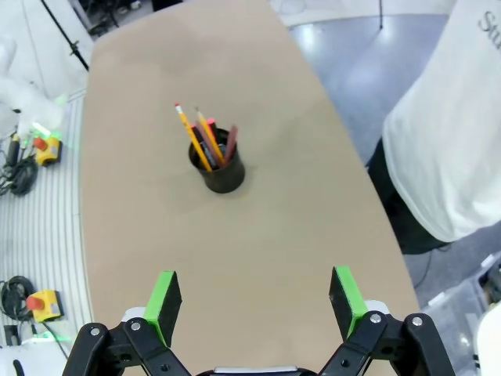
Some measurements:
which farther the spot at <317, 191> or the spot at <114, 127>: The spot at <114, 127>.
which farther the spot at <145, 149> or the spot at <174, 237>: The spot at <145, 149>.
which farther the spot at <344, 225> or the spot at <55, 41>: The spot at <55, 41>.
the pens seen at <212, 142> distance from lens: 48 centimeters.
